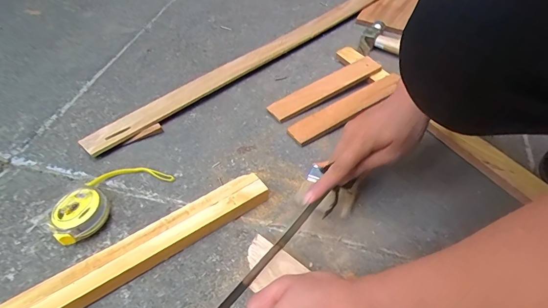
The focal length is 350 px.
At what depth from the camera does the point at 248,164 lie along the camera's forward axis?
507 mm

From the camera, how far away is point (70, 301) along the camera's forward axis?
0.363 meters

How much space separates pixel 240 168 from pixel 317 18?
0.465 metres

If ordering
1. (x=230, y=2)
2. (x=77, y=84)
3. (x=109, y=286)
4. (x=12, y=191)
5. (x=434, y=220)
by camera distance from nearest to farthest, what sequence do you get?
(x=109, y=286) → (x=434, y=220) → (x=12, y=191) → (x=77, y=84) → (x=230, y=2)

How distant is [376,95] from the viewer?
575 mm

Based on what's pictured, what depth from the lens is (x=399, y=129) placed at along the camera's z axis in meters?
0.396

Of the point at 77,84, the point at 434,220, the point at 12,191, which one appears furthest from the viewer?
the point at 77,84

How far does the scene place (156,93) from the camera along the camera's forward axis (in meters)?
0.666

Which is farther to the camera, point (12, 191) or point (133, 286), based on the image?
point (12, 191)

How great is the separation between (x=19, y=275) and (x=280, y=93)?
44.7 centimetres

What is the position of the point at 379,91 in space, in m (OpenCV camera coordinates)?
(0.174, -0.103, 0.581)

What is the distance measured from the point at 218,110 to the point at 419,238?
1.185 ft

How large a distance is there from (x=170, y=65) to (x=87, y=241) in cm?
38.9

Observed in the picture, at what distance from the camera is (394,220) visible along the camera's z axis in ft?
1.447

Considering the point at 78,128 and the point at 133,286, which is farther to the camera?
the point at 78,128

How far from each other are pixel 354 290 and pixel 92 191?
0.342 m

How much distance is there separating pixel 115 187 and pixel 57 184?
0.085 metres

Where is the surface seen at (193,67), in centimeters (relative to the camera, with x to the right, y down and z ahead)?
(-15.9, -16.9, 69.3)

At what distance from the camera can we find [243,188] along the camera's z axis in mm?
448

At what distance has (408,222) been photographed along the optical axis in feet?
1.442

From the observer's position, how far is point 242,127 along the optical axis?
22.24 inches

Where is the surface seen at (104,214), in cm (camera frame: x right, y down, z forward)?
(-21.0, 7.5, 43.7)
